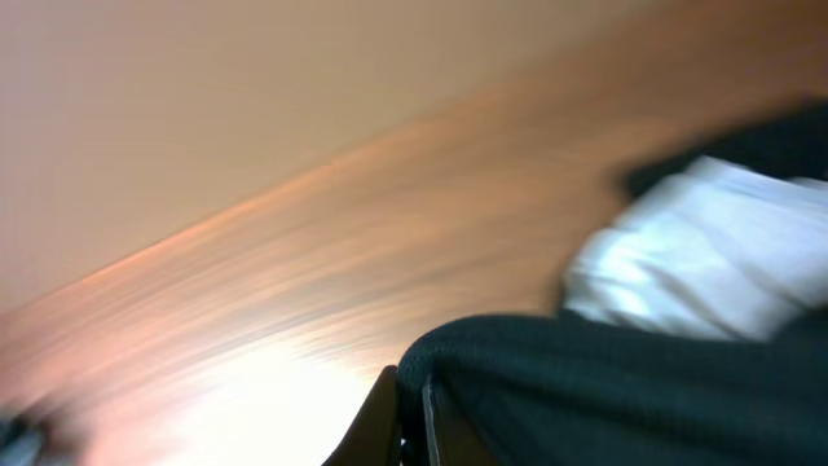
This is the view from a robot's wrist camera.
Input: Shift needed to aim at the black garment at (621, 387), excluding any forward motion? Use a full sentence.
Output: Aligning the claw with the black garment in the tool frame takes 0.160 m right and 0.168 m down.
Input: Distance from the jaw tips to the black garment along the approach axis? Use a full sentence.
Output: For the fingertips to be even with the black garment, the arm must advance 0.169 m.
Input: from the fingertips, is the white cloth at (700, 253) under 0.5 m away
Output: yes
